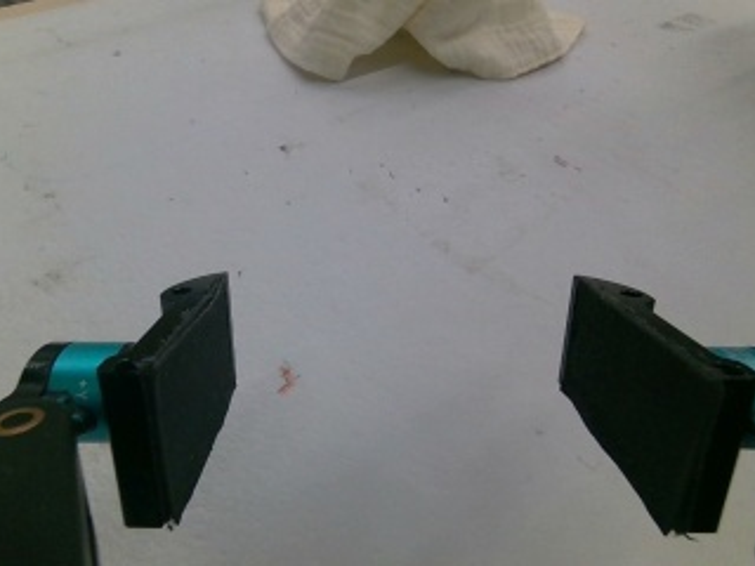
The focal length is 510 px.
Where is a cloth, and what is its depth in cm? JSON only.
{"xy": [428, 36], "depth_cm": 31.7}
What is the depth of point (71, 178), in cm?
24.9
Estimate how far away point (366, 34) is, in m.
0.31
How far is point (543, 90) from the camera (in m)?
0.33
